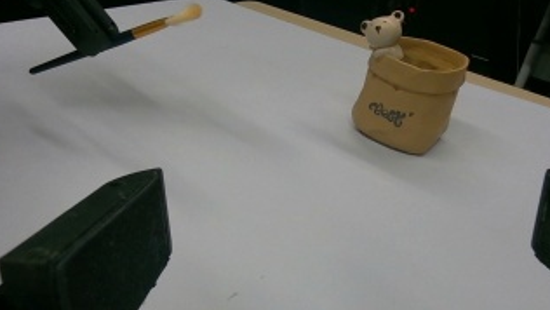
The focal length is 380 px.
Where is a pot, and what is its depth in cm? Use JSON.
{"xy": [408, 94], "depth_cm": 29.1}
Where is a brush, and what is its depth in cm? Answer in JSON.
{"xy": [136, 30], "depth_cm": 26.7}
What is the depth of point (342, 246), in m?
0.23
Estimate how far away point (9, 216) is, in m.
0.23
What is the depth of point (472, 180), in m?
0.30
